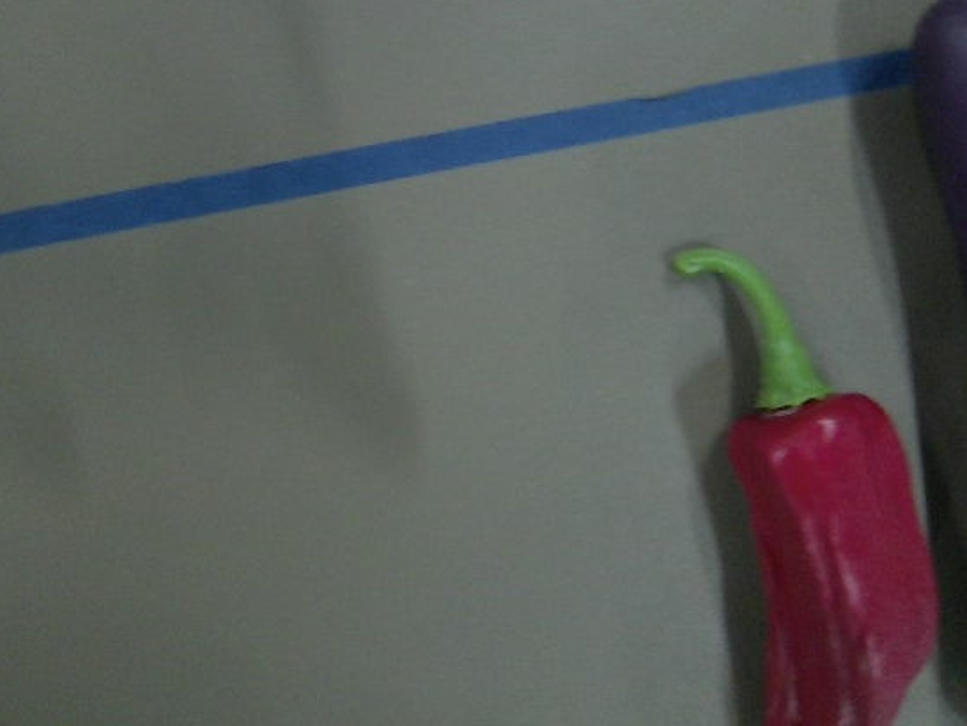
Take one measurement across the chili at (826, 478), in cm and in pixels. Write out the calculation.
Physical size ≈ 4.3 cm
Edge pixels: (744, 496), (907, 462)
Apparent size = sqrt((907 - 744)^2 + (496 - 462)^2) = 167 px
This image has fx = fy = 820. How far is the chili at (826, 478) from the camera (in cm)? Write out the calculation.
Distance from the camera = focal length * physical size / apparent size = 820 * 4.3 / 167 = 21.1 cm
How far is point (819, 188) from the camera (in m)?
0.23
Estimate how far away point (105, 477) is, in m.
0.22
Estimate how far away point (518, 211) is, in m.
0.22
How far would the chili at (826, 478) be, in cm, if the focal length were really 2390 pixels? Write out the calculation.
Distance from the camera = focal length * physical size / apparent size = 2390 * 4.3 / 167 = 61.5 cm
